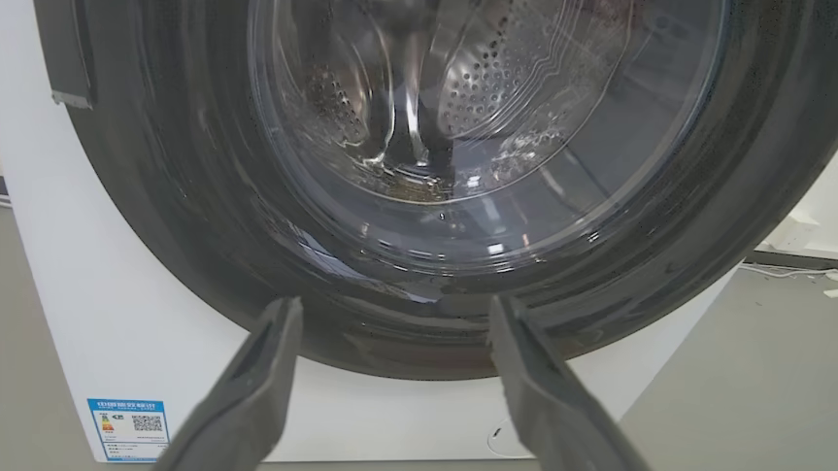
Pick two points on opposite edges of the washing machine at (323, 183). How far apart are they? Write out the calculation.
True span ≈ 53.4 cm
Endpoints: (7, 183), (809, 183)
Apparent span = 809 − 7 = 802 px
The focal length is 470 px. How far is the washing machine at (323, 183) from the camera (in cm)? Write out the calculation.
Distance = focal length × true span ÷ apparent span = 470 × 53.4 ÷ 802 = 31.3 cm
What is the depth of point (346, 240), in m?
0.348
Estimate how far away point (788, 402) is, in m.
0.747
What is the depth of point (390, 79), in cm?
32.6
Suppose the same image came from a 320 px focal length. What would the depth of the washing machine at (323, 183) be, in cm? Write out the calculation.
Distance = focal length × true span ÷ apparent span = 320 × 53.4 ÷ 802 = 21.3 cm
